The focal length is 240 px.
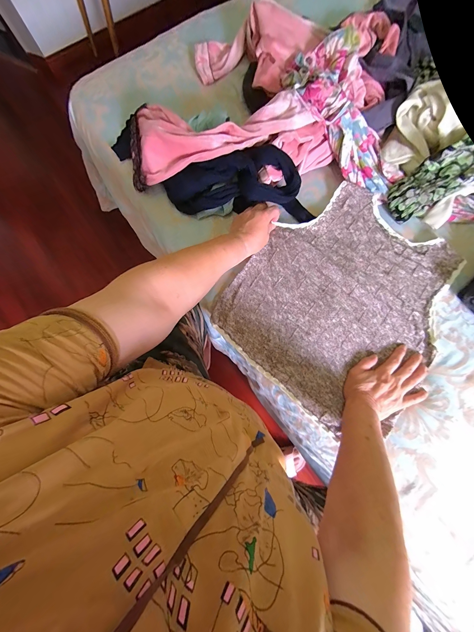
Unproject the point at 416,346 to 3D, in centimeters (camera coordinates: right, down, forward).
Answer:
(36.5, 6.2, 49.7)

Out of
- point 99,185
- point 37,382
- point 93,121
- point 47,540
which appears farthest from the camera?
point 99,185

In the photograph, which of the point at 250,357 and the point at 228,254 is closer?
the point at 228,254

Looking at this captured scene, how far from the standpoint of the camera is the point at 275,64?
56.4cm

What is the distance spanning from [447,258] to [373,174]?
23.9cm

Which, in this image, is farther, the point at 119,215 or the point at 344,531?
the point at 119,215

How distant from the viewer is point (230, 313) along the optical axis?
1.751 ft

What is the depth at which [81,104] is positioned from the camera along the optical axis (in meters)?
0.661

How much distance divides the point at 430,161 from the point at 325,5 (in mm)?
615

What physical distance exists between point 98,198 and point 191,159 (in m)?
0.787

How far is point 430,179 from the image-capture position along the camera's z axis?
519mm

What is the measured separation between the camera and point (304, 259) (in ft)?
1.750

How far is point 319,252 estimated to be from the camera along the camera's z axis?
52.0cm

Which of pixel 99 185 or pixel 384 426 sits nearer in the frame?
pixel 384 426

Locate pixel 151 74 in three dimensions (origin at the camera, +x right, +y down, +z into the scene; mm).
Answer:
(-231, -651, 659)

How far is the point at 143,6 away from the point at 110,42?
0.862ft

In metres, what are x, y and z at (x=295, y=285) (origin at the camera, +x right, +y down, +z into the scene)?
(0.125, -0.065, 0.520)

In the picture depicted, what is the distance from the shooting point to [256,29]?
1.961 ft

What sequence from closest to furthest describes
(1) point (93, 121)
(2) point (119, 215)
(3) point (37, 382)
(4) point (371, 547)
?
(3) point (37, 382)
(4) point (371, 547)
(1) point (93, 121)
(2) point (119, 215)

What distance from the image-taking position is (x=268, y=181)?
0.501m

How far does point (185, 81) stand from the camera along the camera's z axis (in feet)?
2.110

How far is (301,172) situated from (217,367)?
0.794m

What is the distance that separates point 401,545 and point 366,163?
25.59 inches
